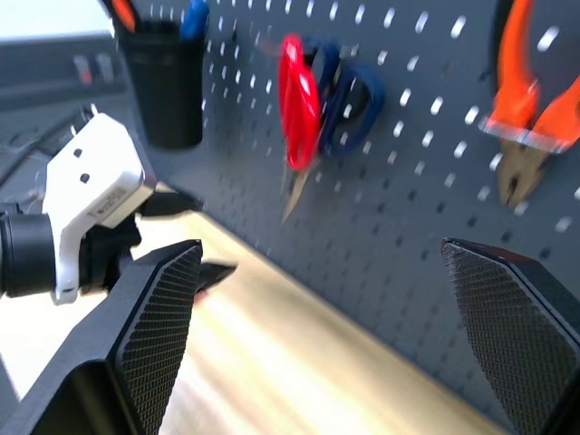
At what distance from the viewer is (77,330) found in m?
0.064

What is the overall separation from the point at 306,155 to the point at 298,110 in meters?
0.036

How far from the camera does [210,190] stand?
0.508m

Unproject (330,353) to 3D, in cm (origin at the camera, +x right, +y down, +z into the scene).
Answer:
(4.5, 13.8, 36.2)

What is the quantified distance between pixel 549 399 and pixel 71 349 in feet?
0.278

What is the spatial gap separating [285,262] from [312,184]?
0.443ft

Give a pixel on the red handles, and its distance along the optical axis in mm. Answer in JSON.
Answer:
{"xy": [299, 101], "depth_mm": 253}

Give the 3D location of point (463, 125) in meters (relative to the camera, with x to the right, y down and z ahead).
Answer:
(0.110, -0.058, 0.221)

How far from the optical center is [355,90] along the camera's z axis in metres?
0.253

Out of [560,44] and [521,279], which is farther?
[560,44]

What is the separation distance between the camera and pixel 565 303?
0.066 metres

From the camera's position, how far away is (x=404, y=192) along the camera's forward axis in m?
0.273

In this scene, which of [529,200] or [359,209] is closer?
[529,200]

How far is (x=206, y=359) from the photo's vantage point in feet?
1.183

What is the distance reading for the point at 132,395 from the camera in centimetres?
6.3

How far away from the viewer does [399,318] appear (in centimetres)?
34.1

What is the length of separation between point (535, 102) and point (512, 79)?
18mm

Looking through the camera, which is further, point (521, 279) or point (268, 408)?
point (268, 408)
